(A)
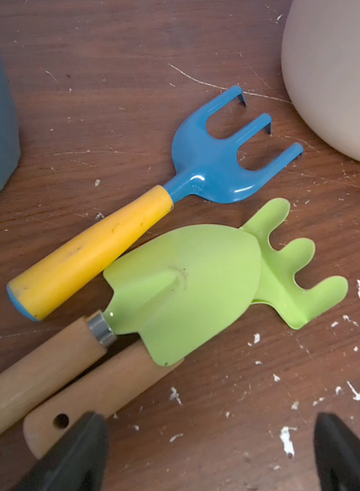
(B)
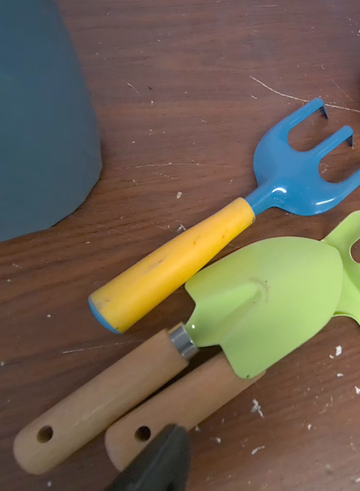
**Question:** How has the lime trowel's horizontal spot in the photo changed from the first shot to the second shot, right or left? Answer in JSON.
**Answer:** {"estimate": "right"}

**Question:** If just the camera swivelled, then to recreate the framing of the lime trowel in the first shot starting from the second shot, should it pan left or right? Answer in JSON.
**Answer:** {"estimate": "right"}

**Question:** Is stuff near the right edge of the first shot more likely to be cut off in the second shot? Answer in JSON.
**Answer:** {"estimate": "yes"}

